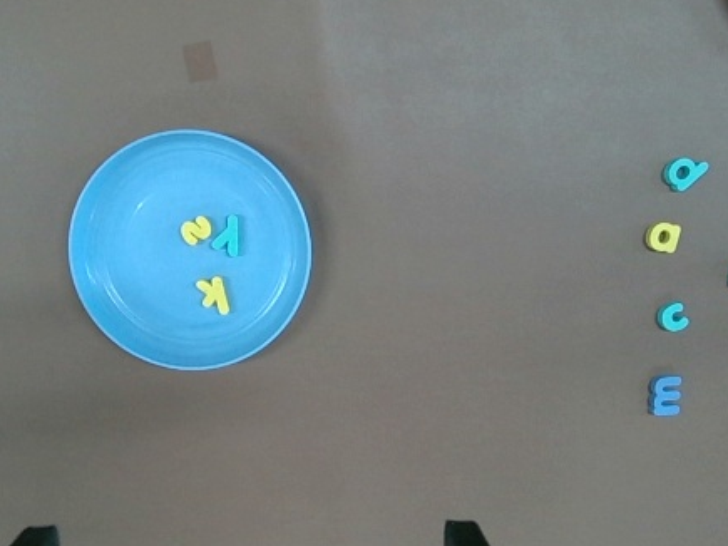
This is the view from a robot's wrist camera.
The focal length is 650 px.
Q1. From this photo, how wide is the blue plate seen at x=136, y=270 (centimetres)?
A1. 19.7 cm

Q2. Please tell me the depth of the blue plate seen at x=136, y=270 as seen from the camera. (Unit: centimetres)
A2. 55.0 cm

